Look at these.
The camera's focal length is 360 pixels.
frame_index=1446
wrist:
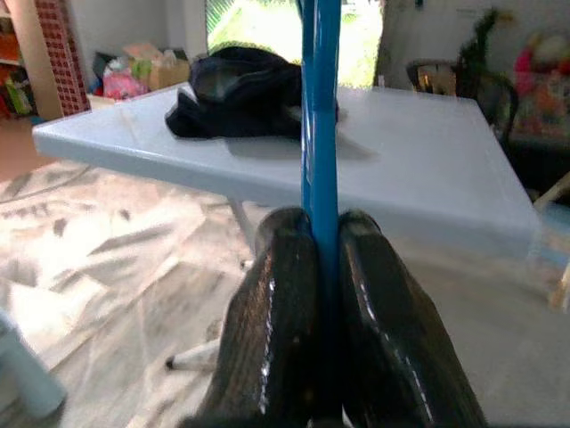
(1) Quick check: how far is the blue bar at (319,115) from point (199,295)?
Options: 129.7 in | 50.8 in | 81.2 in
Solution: 50.8 in
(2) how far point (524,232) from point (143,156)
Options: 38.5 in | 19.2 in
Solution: 19.2 in
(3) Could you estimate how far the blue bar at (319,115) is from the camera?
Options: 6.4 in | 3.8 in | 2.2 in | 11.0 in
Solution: 3.8 in
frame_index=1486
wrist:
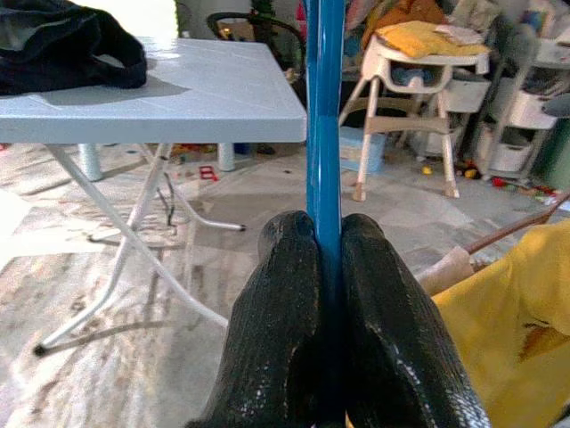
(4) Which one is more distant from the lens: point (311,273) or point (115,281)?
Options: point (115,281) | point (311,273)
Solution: point (115,281)
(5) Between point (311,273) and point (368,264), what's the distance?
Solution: 0.5 in
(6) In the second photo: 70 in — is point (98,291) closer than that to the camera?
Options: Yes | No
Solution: Yes
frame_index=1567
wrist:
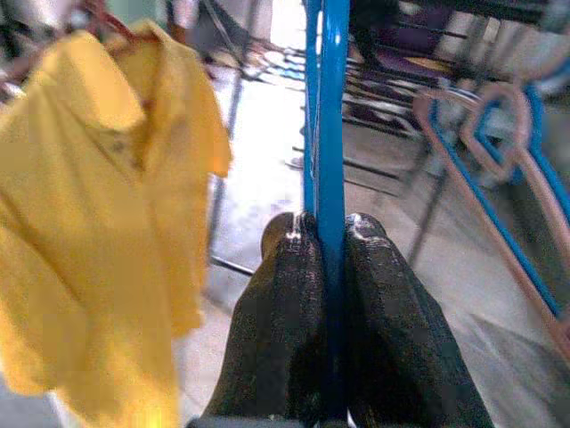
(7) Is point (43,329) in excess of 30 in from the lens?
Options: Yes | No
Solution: No
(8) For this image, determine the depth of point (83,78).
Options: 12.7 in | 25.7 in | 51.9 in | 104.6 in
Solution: 12.7 in
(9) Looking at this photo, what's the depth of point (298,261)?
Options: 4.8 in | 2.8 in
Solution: 2.8 in
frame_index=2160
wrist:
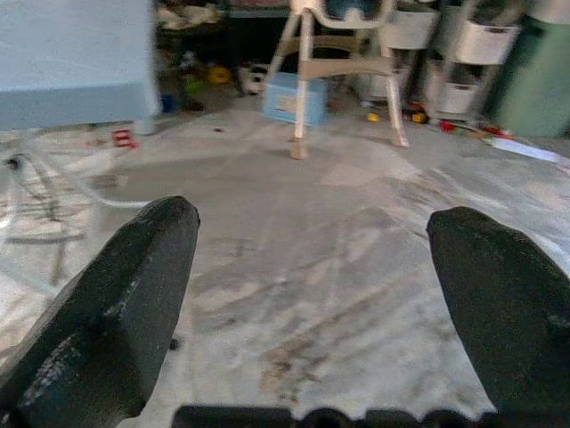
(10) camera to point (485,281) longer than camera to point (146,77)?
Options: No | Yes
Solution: No
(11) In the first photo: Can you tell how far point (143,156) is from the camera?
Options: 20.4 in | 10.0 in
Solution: 20.4 in
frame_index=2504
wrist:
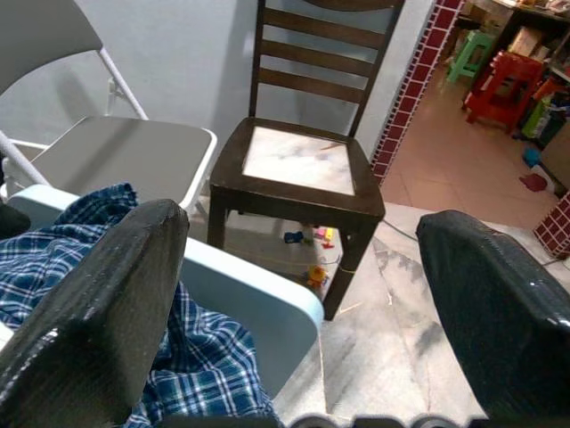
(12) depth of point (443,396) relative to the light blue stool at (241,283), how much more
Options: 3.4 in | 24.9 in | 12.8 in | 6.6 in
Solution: 24.9 in
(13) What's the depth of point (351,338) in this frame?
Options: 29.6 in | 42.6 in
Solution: 42.6 in
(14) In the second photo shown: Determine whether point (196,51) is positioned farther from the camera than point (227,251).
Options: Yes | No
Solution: No
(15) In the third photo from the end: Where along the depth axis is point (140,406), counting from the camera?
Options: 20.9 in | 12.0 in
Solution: 20.9 in
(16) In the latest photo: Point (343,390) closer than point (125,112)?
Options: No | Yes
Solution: Yes
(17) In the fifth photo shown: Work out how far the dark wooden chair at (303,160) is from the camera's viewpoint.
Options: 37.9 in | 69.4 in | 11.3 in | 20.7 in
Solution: 37.9 in
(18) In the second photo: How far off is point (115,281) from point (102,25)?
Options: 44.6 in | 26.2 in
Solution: 26.2 in
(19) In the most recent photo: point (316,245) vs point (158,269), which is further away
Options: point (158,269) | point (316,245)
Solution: point (316,245)
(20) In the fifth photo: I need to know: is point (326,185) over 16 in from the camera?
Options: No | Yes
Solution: Yes
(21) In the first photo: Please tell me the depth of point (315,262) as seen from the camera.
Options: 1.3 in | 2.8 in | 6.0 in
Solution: 2.8 in
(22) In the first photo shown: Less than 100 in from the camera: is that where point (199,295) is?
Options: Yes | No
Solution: Yes
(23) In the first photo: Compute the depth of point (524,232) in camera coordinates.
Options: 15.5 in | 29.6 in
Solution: 15.5 in
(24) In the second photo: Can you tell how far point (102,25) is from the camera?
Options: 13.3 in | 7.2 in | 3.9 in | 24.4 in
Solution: 24.4 in
